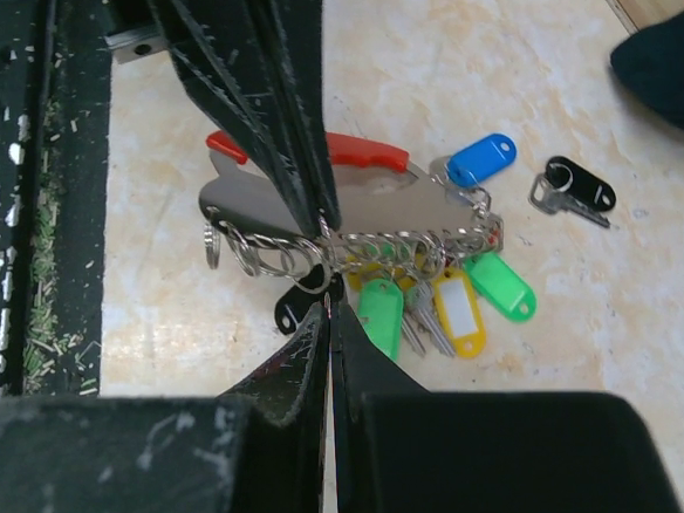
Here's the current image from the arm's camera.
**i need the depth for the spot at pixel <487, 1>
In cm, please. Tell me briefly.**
Roughly 30.4 centimeters.

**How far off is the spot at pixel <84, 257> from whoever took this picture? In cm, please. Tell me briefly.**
Around 24.8 centimeters.

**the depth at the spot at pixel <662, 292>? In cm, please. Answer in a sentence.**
The camera is 26.8 centimeters from the spot at pixel <662, 292>.

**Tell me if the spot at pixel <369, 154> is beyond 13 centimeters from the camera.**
yes

